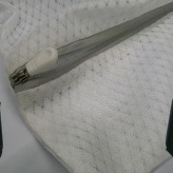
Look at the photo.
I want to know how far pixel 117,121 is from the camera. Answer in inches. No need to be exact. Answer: Maybe 5 inches.
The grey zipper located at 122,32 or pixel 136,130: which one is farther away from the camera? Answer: The grey zipper located at 122,32 is further away.
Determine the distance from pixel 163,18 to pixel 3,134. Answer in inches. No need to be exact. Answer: 6 inches or so.
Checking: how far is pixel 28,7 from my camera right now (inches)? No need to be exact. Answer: It's roughly 7 inches from the lens.
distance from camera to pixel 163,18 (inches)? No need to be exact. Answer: Depth: 7 inches.
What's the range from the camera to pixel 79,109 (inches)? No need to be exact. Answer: 5 inches, roughly.
